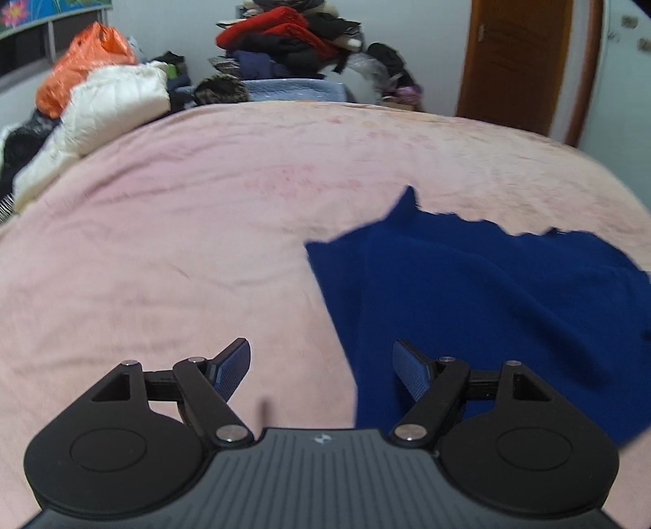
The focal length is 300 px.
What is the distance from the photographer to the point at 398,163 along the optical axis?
1.348 feet

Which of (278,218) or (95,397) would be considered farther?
(278,218)

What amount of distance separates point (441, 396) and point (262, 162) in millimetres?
391

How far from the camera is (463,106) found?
196.1 centimetres

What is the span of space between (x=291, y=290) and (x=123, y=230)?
8.49 inches

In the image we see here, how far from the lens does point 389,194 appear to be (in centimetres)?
34.7

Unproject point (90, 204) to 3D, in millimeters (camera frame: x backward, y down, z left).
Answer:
(-330, -91, 328)

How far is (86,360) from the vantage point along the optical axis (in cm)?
17.7

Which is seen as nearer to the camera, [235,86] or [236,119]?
[236,119]

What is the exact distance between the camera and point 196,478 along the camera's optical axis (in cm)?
4.5

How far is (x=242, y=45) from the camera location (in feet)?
4.442

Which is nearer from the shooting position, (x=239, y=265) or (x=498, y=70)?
(x=239, y=265)

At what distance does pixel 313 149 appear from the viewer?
1.407 ft

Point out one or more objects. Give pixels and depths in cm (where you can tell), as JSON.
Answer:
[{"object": "white quilt", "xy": [101, 106], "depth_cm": 48.7}, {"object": "pink bedspread", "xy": [183, 227], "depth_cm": 29.2}, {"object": "orange bag", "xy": [85, 56]}, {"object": "dark blue knitted garment", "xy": [480, 293], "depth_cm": 20.4}]

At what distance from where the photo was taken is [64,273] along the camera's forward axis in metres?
0.236

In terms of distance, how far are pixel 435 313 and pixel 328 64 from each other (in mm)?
1889

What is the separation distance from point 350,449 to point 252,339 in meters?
0.163

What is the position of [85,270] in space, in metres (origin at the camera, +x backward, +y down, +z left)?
(-0.241, 0.002, 0.243)
